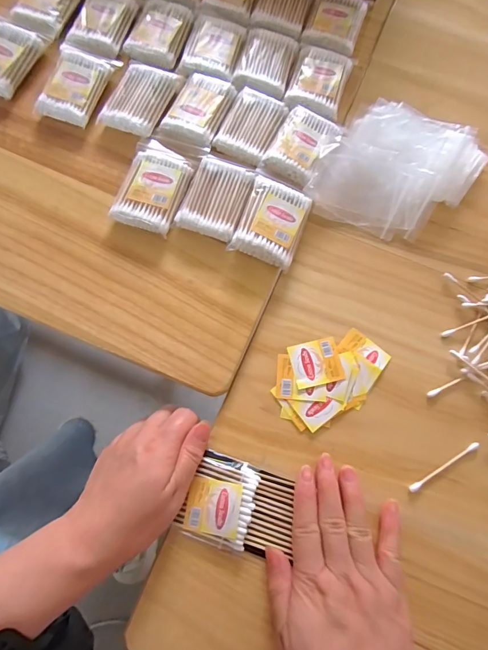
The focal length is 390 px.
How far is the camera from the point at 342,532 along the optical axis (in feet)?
0.963

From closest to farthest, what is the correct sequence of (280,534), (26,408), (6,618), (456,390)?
1. (6,618)
2. (280,534)
3. (456,390)
4. (26,408)

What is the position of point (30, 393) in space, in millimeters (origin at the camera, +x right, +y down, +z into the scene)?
(-440, 142, 801)

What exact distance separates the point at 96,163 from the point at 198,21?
0.195 meters

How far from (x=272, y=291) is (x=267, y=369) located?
7.3 cm

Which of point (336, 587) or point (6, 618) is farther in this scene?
point (336, 587)

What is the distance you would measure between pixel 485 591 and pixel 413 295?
24.4cm

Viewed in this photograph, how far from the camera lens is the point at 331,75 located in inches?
15.74

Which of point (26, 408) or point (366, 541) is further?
point (26, 408)

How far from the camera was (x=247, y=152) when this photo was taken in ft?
1.238

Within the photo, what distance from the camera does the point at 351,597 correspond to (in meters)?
0.271

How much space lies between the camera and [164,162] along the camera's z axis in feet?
1.210

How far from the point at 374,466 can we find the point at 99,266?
0.298 meters

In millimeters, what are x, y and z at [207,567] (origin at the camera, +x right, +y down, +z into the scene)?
(-28, 187, 301)

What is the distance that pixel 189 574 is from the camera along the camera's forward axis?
298mm

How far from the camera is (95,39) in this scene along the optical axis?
40.7cm

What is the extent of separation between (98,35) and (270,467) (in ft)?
1.530

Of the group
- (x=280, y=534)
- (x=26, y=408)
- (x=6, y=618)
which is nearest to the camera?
(x=6, y=618)

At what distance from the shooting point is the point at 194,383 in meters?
0.334

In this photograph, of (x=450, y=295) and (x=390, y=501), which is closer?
(x=390, y=501)

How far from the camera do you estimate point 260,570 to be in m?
0.302

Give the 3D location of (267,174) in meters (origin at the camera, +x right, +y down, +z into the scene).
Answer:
(0.023, -0.146, 0.376)

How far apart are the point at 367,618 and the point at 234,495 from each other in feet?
0.393
